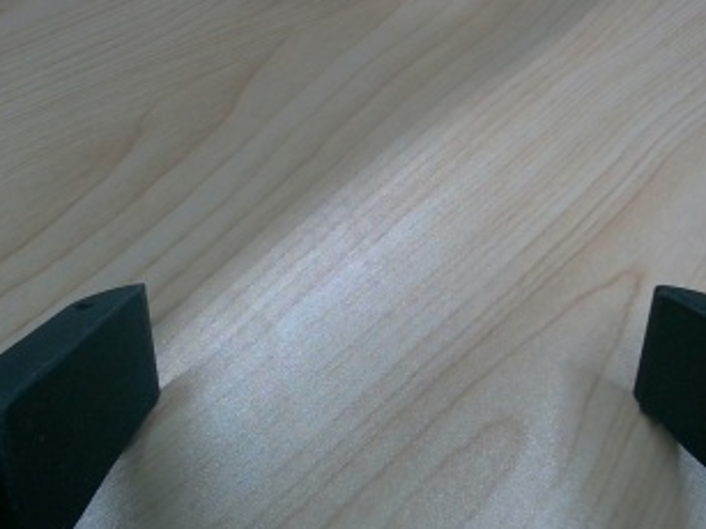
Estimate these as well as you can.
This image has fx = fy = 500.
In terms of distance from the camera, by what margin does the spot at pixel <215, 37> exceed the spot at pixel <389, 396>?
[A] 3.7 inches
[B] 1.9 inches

[A] 3.7 inches

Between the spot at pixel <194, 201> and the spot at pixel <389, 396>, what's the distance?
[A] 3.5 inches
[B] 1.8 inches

[A] 3.5 inches

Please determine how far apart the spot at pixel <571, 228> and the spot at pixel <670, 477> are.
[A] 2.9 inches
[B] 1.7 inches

[A] 2.9 inches

